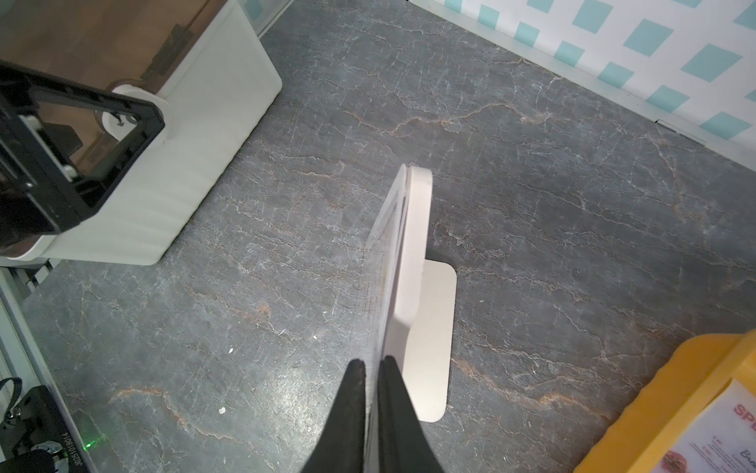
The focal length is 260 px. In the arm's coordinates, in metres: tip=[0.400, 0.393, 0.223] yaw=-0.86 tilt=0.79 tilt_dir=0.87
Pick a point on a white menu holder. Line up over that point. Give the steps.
White menu holder: at (395, 308)
Where the gripper would land: (402, 341)
Error right in the image ≈ 0.010 m (measured in the arm's xy plane; from this camera angle, the point appears left of the landing spot)
Error up in the image ≈ 0.023 m
Image right, in the arm's axes = (cos(yaw), sin(yaw)) = (cos(-0.86), sin(-0.86)) = (0.652, -0.758)
Image up, in the arm's axes = (-sin(yaw), cos(yaw)) = (0.758, 0.652)
Move = error right × image right + error up × image up = 0.010 × (0.652, -0.758) + 0.023 × (0.758, 0.652) = (0.024, 0.007) m
Goal = tip + move = (0.400, 0.393) + (0.024, 0.007) = (0.424, 0.400) m
Length of the move = √(0.024² + 0.007²) = 0.025 m
Already lined up (within 0.02 m)? 0.025 ≥ 0.02, so no
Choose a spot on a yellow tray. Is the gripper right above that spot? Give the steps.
Yellow tray: at (628, 449)
Where the gripper would land: (402, 341)
Error right in the image ≈ 0.167 m
Error up in the image ≈ -0.062 m
Image right, in the arm's axes = (cos(yaw), sin(yaw)) = (cos(-0.86), sin(-0.86)) = (0.652, -0.758)
Image up, in the arm's axes = (-sin(yaw), cos(yaw)) = (0.758, 0.652)
Move = error right × image right + error up × image up = 0.167 × (0.652, -0.758) + (-0.062) × (0.758, 0.652) = (0.062, -0.167) m
Goal = tip + move = (0.400, 0.393) + (0.062, -0.167) = (0.462, 0.226) m
Length of the move = √(0.062² + (-0.167)²) = 0.178 m
Lined up (within 0.02 m)? 0.178 ≥ 0.02, so no
